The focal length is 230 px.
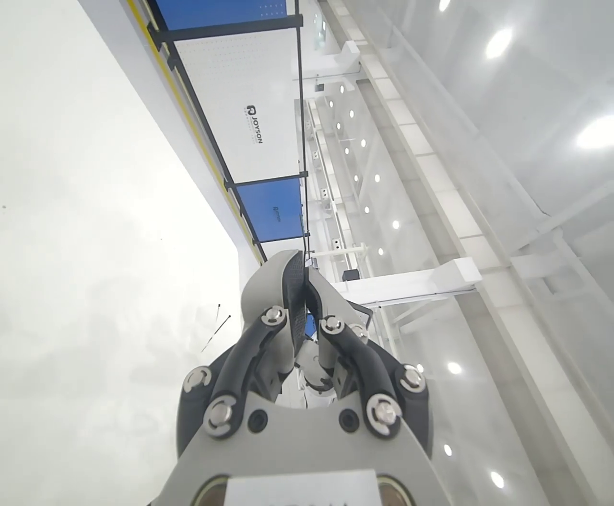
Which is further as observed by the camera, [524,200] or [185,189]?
[524,200]

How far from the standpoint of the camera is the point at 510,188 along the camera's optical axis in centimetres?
283.6

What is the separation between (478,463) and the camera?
10.241 feet

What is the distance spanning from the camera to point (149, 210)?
1.158 feet

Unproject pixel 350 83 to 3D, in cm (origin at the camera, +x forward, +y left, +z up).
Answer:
(532.4, -115.6, 459.1)

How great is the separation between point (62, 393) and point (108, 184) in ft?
0.790

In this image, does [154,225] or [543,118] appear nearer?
[154,225]

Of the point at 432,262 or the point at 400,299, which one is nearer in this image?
the point at 400,299

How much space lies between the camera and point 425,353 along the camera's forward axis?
4187 mm

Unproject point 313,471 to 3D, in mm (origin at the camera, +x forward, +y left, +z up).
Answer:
(50, -2, -48)

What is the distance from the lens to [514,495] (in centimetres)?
258.0

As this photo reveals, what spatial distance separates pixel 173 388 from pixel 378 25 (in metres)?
7.150

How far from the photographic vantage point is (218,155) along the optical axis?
7.716ft

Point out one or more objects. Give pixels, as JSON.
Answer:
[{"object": "zip tie", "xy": [222, 324]}]

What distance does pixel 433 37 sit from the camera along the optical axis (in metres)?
3.508

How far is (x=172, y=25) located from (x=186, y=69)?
0.255 m

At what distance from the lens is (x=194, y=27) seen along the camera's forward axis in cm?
152.7

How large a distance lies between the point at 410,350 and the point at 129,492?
206.66 inches
